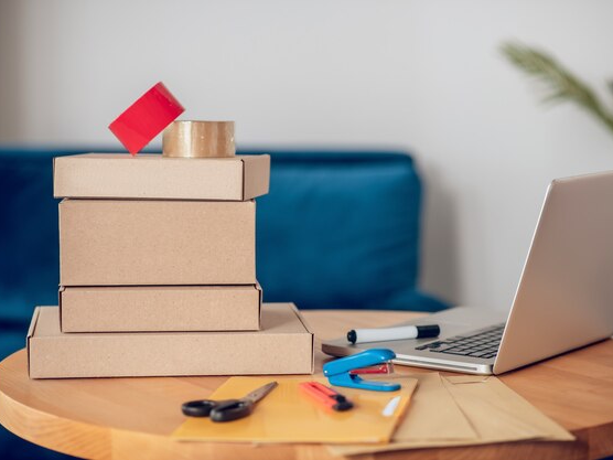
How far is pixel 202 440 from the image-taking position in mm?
833

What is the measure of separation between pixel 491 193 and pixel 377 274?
0.53 meters

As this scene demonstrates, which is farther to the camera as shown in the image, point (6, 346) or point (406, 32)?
point (406, 32)

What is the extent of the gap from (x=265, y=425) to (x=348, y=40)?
1.94 m

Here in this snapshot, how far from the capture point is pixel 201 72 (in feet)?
8.53

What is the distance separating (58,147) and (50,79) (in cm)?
23

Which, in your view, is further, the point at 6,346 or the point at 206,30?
the point at 206,30

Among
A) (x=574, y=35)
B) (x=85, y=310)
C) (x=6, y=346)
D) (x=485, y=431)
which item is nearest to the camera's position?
(x=485, y=431)

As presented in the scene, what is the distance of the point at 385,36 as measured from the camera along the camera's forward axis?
266cm

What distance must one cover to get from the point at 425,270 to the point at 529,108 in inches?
22.7

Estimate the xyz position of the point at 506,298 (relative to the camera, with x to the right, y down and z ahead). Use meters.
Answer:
(0.60, 0.21, 2.69)

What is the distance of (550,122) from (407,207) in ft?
1.79

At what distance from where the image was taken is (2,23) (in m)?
2.56

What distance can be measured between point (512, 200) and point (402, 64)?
0.52 metres

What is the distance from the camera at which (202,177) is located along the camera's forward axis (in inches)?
41.9

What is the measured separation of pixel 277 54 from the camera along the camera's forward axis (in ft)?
8.63

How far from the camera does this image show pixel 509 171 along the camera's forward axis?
264cm

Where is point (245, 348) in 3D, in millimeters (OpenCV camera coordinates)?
(-73, 142, 1073)

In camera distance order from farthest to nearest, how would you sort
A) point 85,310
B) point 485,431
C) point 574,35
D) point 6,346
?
point 574,35, point 6,346, point 85,310, point 485,431

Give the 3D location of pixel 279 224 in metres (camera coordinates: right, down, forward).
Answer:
(-0.07, -0.01, 2.32)

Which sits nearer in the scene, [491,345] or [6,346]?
[491,345]

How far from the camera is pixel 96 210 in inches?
41.9

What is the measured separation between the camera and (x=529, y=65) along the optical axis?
8.05ft
